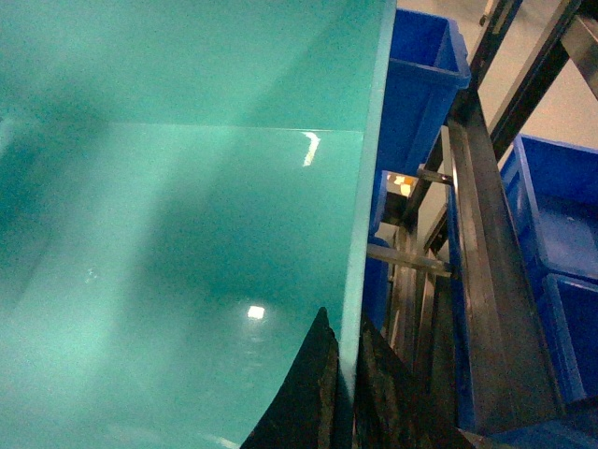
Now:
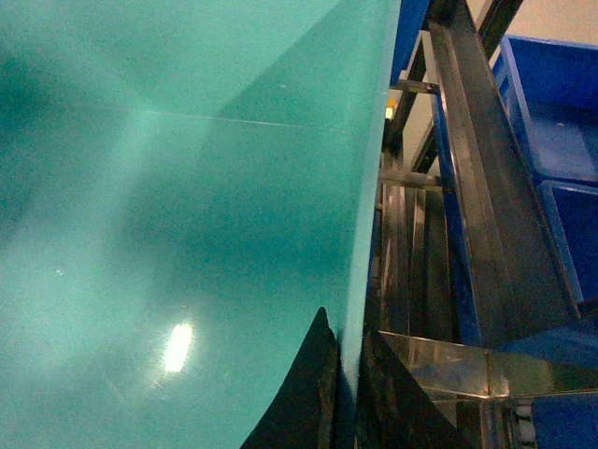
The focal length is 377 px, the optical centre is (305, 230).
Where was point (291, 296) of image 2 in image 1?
hidden
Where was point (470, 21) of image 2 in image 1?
[483, 124]
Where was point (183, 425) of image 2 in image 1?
out of view
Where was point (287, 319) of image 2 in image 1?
hidden
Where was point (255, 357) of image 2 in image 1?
hidden
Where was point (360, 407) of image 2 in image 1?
on the gripper
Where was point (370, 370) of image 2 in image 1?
on the gripper
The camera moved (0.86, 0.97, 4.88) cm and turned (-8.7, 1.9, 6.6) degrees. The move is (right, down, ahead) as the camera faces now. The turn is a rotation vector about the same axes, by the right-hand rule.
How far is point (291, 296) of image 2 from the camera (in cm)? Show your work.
In image 1: hidden, so can't triangulate
Depth ≈ 18.1 cm
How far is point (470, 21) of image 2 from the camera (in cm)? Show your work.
In image 1: (483, 124)
Lens distortion: small
Corrected for the turn = (483, 124) rotated by (8.7, -1.9, -6.6) degrees = (461, 41)
Disparity in y = 41 - 21 = 20 px
Pixels from centre = 41 - 230 = -189 px
Depth = (focal length × move down - pixels from centre × move ahead) / disparity = (377 × 0.97 - (-189) × 4.88) / 20 = (365.69 - (-922.32)) / 20 = 1288.01 / 20 = 64.4 cm
